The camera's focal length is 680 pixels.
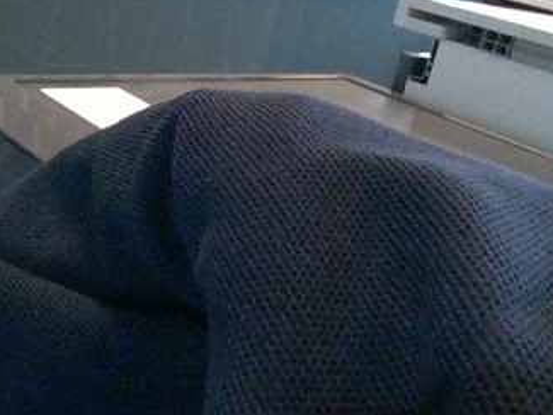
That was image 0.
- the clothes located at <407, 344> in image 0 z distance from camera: 6.4 cm
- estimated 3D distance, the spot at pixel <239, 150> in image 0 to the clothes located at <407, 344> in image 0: 3.0 cm
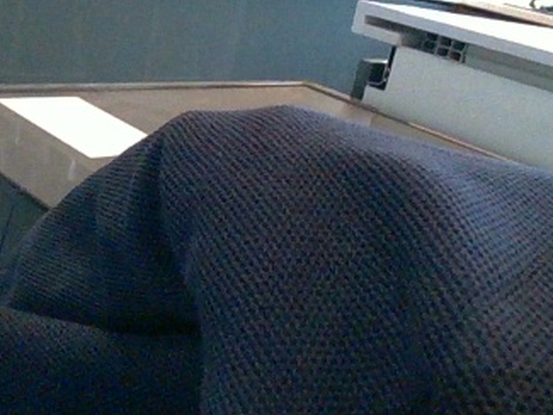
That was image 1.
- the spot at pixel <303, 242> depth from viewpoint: 7.0 cm
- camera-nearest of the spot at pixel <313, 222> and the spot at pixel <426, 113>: the spot at pixel <313, 222>
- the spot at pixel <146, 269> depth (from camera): 9.0 cm
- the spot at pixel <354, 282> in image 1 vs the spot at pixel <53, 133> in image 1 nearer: the spot at pixel <354, 282> in image 1
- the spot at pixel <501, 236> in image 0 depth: 6.7 cm
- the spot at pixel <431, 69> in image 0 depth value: 76.3 cm
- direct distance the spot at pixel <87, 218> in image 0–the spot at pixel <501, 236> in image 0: 5.7 cm
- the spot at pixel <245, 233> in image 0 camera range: 7.2 cm
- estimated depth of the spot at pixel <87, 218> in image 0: 9.6 cm
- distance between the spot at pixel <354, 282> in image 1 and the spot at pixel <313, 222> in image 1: 0.8 cm
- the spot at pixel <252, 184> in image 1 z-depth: 7.6 cm
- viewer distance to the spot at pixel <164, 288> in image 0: 9.1 cm
